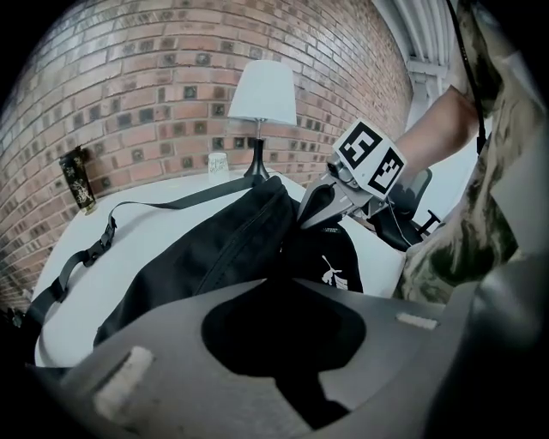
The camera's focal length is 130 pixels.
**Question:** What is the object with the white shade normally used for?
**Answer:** Providing light.

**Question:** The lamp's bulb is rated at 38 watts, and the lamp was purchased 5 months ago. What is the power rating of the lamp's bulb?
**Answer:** 38 watts.

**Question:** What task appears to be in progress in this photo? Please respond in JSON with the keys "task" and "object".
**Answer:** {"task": "handling an item on a table with a gripper", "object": "black fabric bag"}

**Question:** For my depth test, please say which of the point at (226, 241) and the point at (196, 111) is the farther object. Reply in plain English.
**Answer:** The point at (196, 111) is the farther one.

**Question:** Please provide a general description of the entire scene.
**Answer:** A black fabric bag with a long strap lies on a white table, and a gripper bearing black-and-white square markers is positioned beside it. A table lamp with a white shade stands near a brick wall in the background. A person's arm and patterned clothing are visible on the right.

